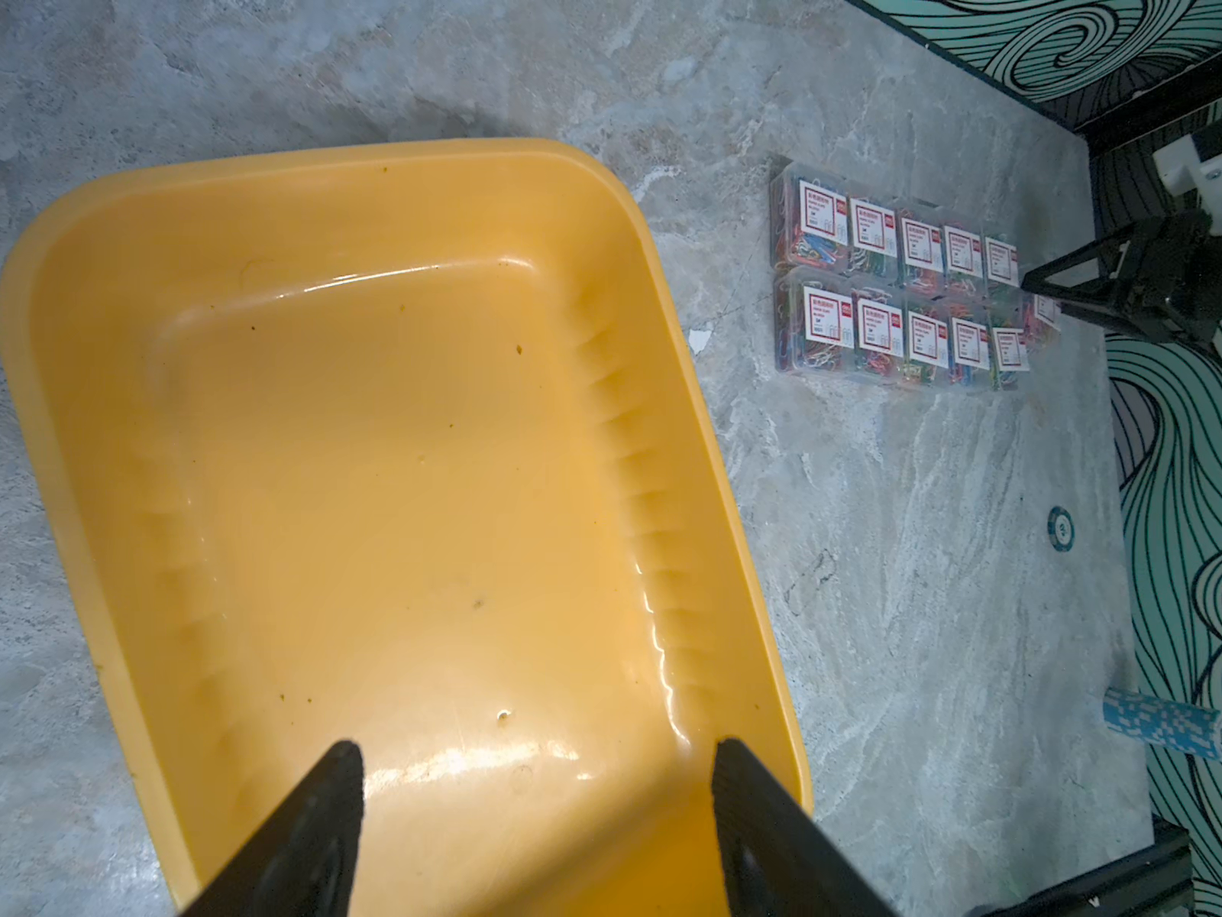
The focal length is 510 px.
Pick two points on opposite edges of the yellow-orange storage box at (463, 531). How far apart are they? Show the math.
True span: about 25.2 cm
Endpoints: (88, 645), (720, 454)
Apparent span = sqrt((720 - 88)^2 + (645 - 454)^2) = 660 px
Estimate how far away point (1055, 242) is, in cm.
52.9
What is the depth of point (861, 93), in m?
0.431
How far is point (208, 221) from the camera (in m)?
0.201
